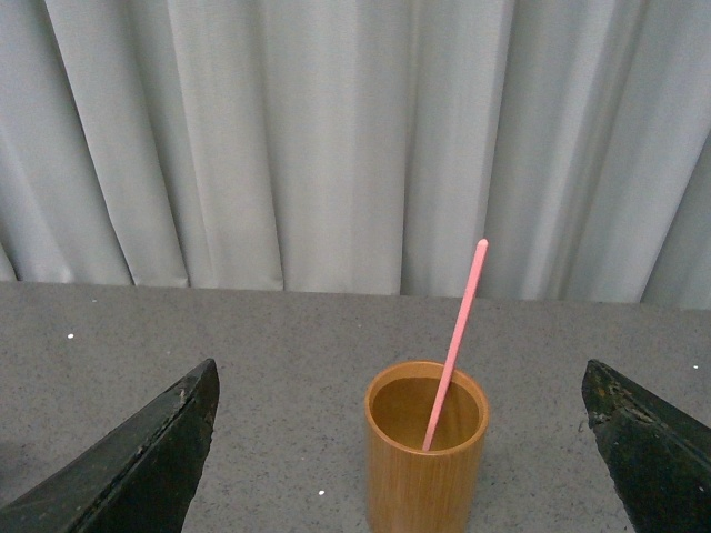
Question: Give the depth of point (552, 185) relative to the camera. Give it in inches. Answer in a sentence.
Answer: The range from the camera to point (552, 185) is 22.2 in.

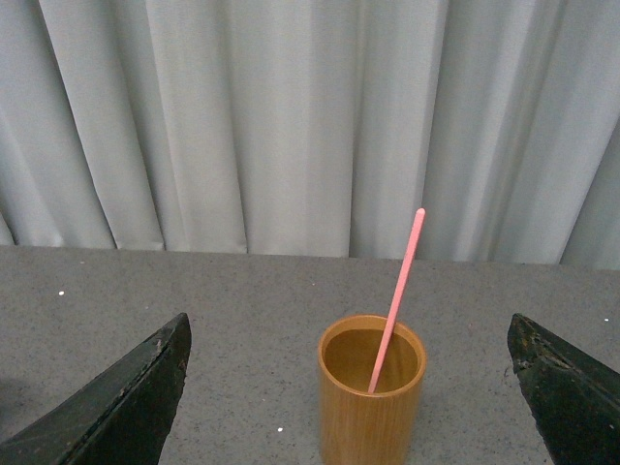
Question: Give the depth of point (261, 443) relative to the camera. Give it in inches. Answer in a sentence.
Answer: The range from the camera to point (261, 443) is 14.3 in.

